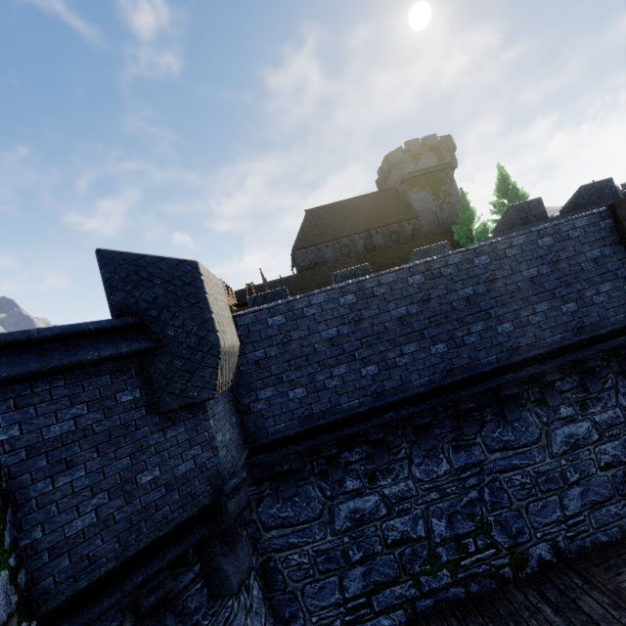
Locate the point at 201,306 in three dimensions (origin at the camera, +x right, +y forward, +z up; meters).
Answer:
(-1.45, 4.05, 0.08)

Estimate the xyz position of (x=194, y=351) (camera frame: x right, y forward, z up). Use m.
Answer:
(-1.52, 3.99, -0.49)

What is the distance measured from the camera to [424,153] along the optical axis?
36.8 m

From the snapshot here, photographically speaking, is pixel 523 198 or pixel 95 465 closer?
pixel 95 465

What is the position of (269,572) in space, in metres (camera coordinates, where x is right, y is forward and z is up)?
(-0.88, 6.29, -5.22)

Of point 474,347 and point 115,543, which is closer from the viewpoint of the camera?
point 115,543

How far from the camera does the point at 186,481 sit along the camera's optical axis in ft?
13.0

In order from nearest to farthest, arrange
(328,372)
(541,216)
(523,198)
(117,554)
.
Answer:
(117,554), (328,372), (541,216), (523,198)

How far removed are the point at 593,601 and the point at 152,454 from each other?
322 inches

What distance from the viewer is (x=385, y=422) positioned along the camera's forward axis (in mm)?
6289

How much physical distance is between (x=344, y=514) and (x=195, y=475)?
12.7 feet

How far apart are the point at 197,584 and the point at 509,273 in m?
7.67

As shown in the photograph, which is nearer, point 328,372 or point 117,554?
point 117,554

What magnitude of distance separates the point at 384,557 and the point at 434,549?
3.49 feet

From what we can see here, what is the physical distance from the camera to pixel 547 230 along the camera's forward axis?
682 centimetres

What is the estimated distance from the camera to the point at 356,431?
6.23m

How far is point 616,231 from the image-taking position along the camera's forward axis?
691 cm

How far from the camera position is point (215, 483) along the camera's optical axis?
4.21m

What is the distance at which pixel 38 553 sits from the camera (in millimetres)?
2889

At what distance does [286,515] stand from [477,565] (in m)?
4.16

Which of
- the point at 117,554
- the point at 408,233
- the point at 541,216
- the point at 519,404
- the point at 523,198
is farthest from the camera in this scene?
the point at 408,233

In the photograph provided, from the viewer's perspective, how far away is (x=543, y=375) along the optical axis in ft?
22.1

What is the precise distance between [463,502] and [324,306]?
16.8ft
